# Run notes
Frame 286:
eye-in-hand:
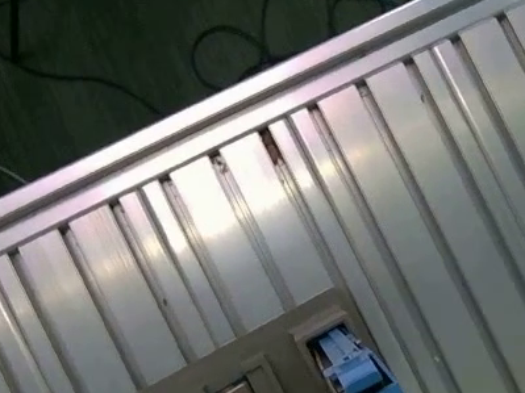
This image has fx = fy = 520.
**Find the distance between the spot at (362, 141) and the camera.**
0.387 m

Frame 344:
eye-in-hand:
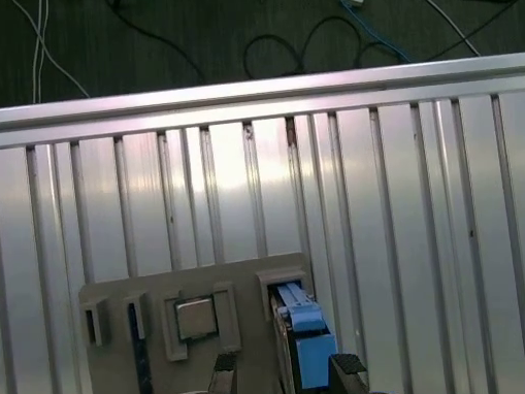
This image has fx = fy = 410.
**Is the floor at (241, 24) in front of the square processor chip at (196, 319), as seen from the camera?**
no

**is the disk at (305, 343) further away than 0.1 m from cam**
yes

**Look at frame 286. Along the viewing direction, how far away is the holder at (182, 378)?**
0.357 m

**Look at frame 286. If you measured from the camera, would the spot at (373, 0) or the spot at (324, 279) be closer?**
the spot at (324, 279)

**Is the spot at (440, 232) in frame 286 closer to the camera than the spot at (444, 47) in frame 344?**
yes

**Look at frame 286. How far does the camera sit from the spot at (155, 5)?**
1.272 m

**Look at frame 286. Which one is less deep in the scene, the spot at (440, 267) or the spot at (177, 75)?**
the spot at (440, 267)

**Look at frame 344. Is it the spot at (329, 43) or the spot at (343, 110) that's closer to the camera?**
the spot at (343, 110)

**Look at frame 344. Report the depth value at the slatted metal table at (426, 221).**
0.388 m

